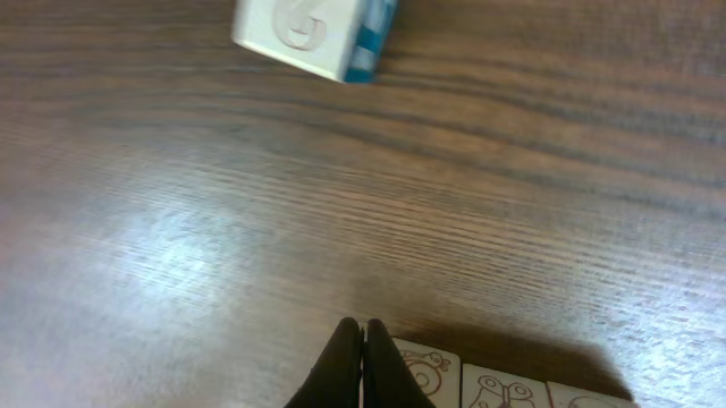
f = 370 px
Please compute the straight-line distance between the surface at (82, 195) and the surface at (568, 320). Around 22.4 centimeters.
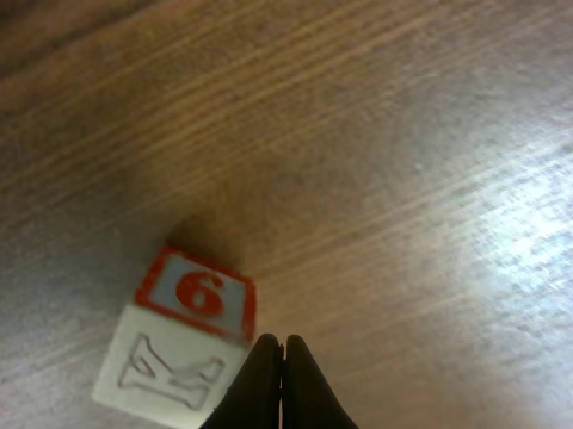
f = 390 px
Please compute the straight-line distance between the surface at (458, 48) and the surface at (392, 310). Around 7.5 centimeters.
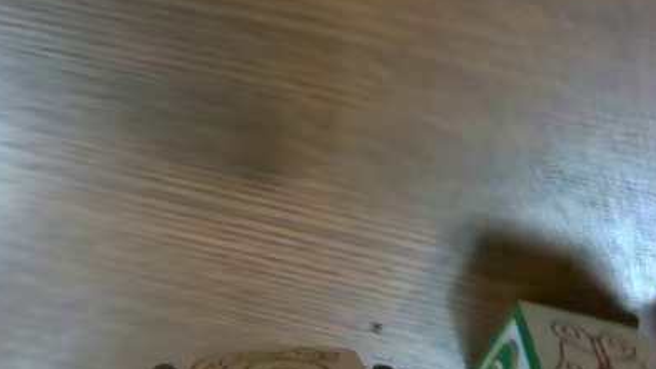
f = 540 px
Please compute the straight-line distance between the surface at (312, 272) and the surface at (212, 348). Around 4.3 centimeters.
